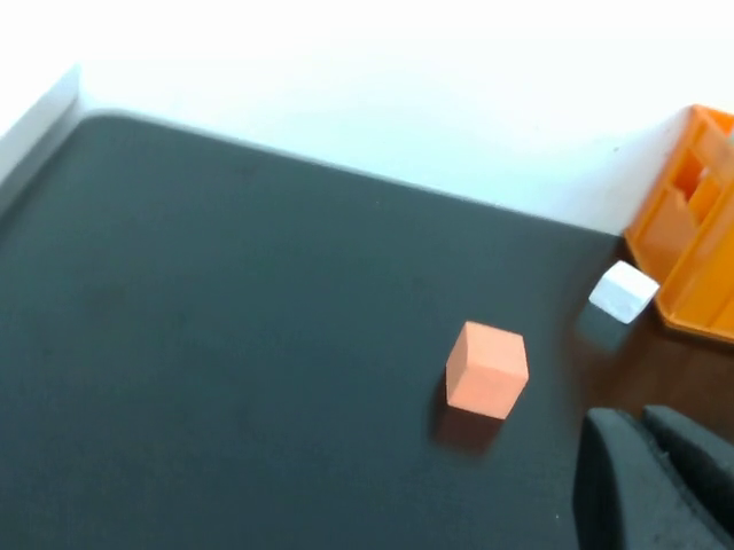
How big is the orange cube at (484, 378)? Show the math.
True size ~ 5.2 cm
Edge pixels: (475, 412), (499, 328)
Size in the image = sqrt((499 - 475)**2 + (412 - 328)**2) = 87 px
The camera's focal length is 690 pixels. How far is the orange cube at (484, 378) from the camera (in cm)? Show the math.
Depth = focal length * true size / size in the image = 690 * 5.2 / 87 = 41.2 cm
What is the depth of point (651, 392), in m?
0.474
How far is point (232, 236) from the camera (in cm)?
49.1
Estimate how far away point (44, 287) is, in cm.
40.1
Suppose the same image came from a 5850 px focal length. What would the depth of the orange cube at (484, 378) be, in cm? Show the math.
Depth = focal length * true size / size in the image = 5850 * 5.2 / 87 = 349.7 cm
